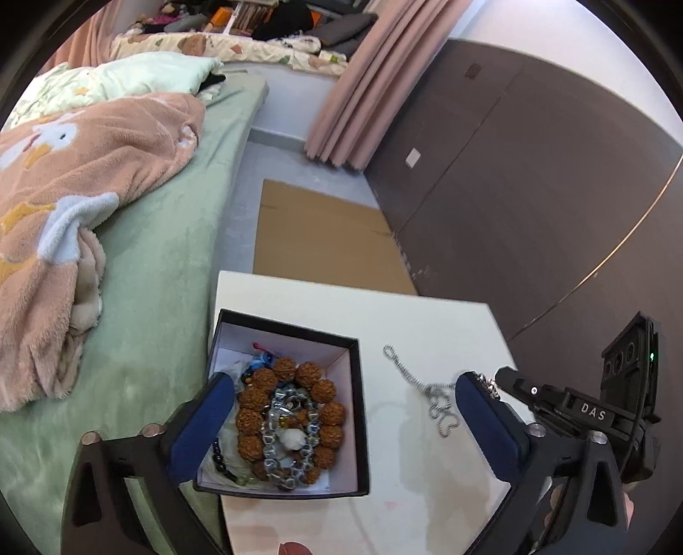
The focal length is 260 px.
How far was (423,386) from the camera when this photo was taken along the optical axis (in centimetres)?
27.3

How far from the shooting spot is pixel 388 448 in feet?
0.70

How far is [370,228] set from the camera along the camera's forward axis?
127.0 cm

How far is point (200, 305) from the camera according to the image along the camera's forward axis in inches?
8.75

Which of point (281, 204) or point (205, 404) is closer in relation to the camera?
point (205, 404)

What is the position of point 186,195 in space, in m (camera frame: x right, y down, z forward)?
(-0.212, -0.138, 0.290)

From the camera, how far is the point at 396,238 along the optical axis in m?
1.28

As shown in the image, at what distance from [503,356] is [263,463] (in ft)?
1.30

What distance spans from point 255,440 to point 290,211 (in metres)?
1.07

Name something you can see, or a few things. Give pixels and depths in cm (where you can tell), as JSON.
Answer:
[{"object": "black box", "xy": [356, 427], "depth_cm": 16.2}, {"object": "table", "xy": [426, 324], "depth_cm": 33.7}, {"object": "brown bead bracelet", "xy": [290, 419]}, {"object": "silver chain", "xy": [431, 392]}]

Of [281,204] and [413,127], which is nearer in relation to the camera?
[281,204]

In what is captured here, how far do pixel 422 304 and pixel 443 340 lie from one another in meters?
0.06

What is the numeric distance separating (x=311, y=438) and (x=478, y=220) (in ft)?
3.07

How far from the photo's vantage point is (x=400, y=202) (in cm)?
128.3

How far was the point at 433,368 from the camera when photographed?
0.969 ft

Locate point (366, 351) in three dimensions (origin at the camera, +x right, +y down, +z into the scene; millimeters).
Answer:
(24, 56, 271)

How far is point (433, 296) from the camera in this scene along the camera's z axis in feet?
3.36

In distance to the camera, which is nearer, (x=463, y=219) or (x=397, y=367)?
(x=397, y=367)
